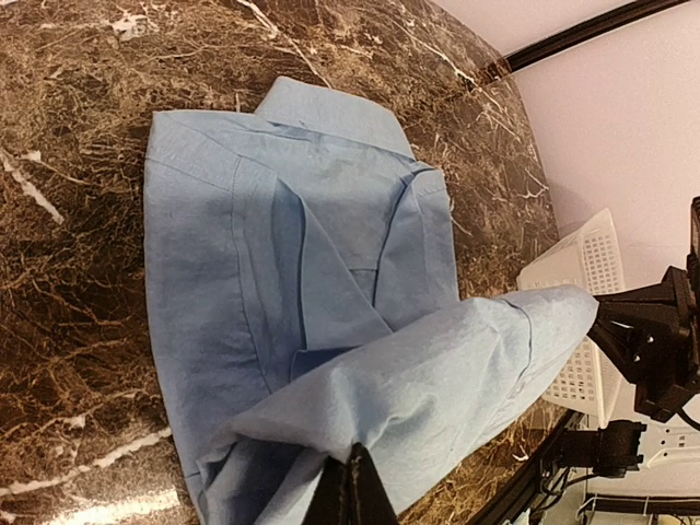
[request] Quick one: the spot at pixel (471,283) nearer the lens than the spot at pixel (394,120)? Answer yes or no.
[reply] No
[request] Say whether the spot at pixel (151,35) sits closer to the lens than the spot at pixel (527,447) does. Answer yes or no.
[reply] Yes
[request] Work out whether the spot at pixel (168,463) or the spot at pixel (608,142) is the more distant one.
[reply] The spot at pixel (608,142) is deeper.
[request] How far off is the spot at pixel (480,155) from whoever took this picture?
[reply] Looks like 45.6 centimeters.
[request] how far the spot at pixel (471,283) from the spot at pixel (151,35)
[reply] Somewhere around 36.9 centimeters.
